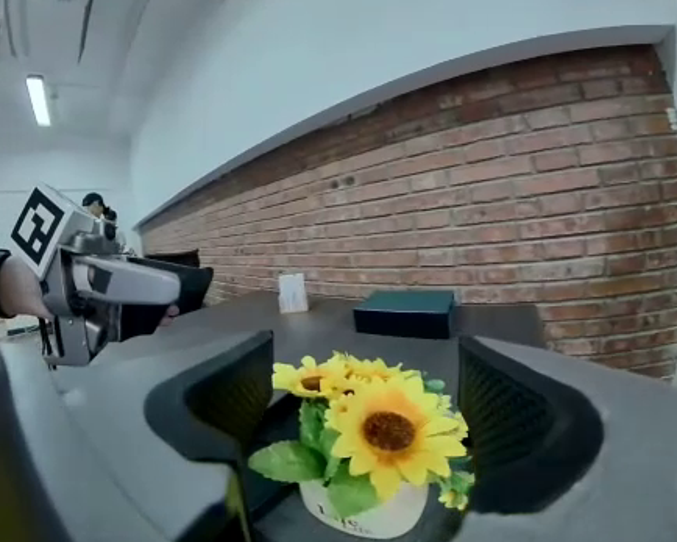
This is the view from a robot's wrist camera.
does the flower @ (384, 431) sit further than 29 centimetres away from the lens
(yes/no) no
Find the depth of the point at (381, 192). (Unit: centimetres) Leave out the unit. 72.1
what's the real distance the flower @ (384, 431) to the point at (226, 202)
(Unit: centimetres) Leave out the unit. 142.6
Does the point at (556, 181) appear deeper in the image than the point at (348, 213)? (yes/no) no
What's the range from the camera to the point at (226, 167)? (Unit: centimetres) Leave out the unit. 108.2
How far is the point at (381, 192) away from the point at (226, 167)? (Unit: centimetres) Leave out the unit. 84.3
How far into the scene is the point at (226, 202), counting from the camera? (Unit: centimetres) Leave out the unit. 129.9
